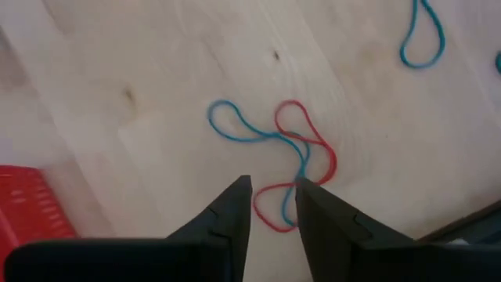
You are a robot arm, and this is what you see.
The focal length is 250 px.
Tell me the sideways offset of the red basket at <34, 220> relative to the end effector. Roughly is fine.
Left 18 centimeters.
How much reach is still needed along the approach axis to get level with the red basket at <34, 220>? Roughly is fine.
Around 6 centimeters.
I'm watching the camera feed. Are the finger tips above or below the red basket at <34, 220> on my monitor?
Above.
